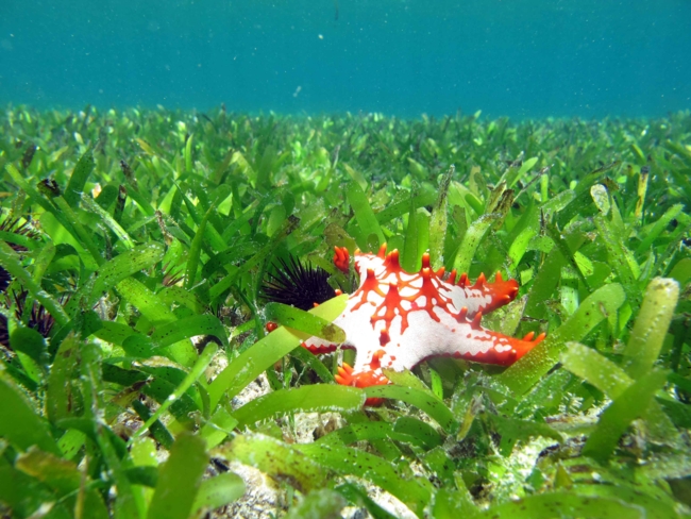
Is it the case that the broad green leaf @ x=265, y=354 is closer to the camera than the black sea urchin @ x=298, y=284? Yes or no?
Yes.
Measure the red and white starfish @ x=418, y=318 to the black sea urchin @ x=298, y=284, straight line. No need to be exact. Reply in plain English.
The actual distance between the red and white starfish @ x=418, y=318 and the black sea urchin @ x=298, y=284 is close to 13 centimeters.
Can you measure the broad green leaf @ x=265, y=354 to the point at x=596, y=439? No need to be exact. Reply in plain English.
The straight-line distance between the broad green leaf @ x=265, y=354 and the point at x=596, y=439 is 22 centimeters.
Estimate the camera's range to the red and white starfish @ x=418, y=318. No need to be exact. Reply in plain English.
The z-distance from the camera to the red and white starfish @ x=418, y=318 is 35 centimeters.
Estimate depth: the point at x=305, y=422. No need to be exact. Reply in plain English.
The distance from the camera to the point at x=305, y=422 is 36 centimeters.
depth from camera for the point at x=155, y=384
No need to be exact. Reply in plain English.
Along the camera's viewing axis, the point at x=155, y=384 is 33 centimeters out.
How far off is the point at x=482, y=432 from whoever took this picture? No need to be exact. Reply in plain English.
From where the picture was taken, the point at x=482, y=432 is about 31 centimeters away.
